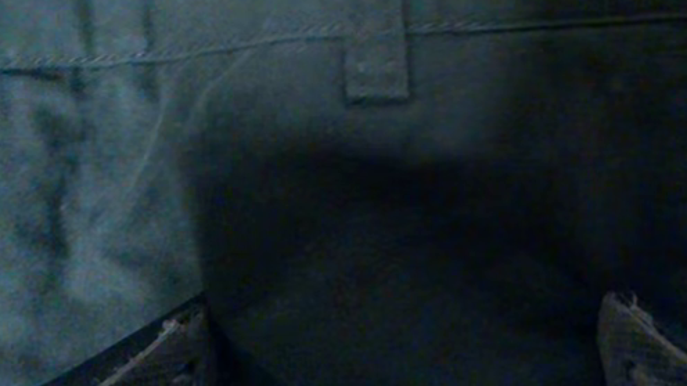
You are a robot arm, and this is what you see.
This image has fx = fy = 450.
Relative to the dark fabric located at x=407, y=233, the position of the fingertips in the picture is lower.
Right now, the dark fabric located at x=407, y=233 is 2.1 cm from the gripper tips.
